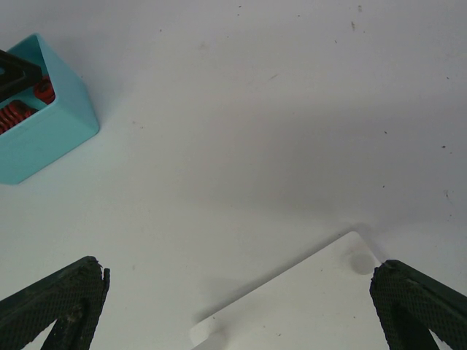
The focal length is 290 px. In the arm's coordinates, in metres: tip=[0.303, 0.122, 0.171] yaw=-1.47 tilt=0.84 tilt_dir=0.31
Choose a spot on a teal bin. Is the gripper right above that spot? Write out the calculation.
Teal bin: at (62, 124)
Spot straight below the gripper: (276, 278)
Error right in the picture ≈ -0.206 m
Error up in the picture ≈ 0.149 m
Picture right, in the arm's axes = (cos(yaw), sin(yaw)) = (cos(-1.47), sin(-1.47)) = (0.101, -0.995)
Picture up, in the arm's axes = (-sin(yaw), cos(yaw)) = (0.995, 0.101)
Move = error right × picture right + error up × picture up = -0.206 × (0.101, -0.995) + 0.149 × (0.995, 0.101) = (0.127, 0.220) m
New position = tip + move = (0.303, 0.122) + (0.127, 0.220) = (0.430, 0.342) m
Length of the move = √(0.127² + 0.220²) = 0.254 m
Lined up (within 0.02 m)? 0.254 ≥ 0.02, so no
